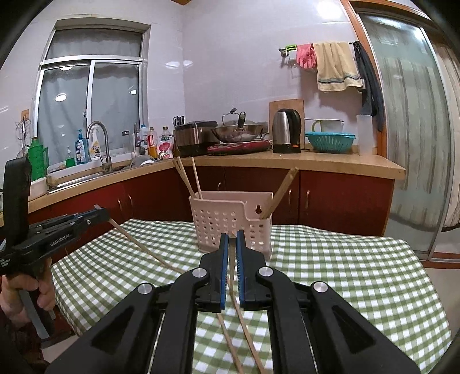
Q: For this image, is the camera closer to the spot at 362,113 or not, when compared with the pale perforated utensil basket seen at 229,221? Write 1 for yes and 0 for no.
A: 0
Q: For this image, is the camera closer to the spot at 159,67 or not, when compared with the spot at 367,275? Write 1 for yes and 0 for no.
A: 0
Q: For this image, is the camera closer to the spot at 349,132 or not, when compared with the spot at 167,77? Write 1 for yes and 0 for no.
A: 1
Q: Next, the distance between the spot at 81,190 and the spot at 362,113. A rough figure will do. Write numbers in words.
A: one hundred fifty-one centimetres
